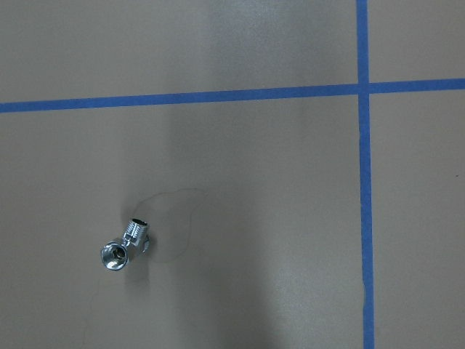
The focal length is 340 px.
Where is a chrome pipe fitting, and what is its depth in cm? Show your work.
Location: (120, 251)
Endpoints: (105, 266), (148, 226)
Size in pixels = √((148 − 105)² + (266 − 226)²) = 59 px
Physical size ≈ 4.9 cm
Depth = focal length × physical size ÷ size in pixels = 340 × 4.9 ÷ 59 = 28.2 cm
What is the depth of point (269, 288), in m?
0.331
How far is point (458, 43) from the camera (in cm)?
30.8
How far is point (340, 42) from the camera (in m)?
0.319
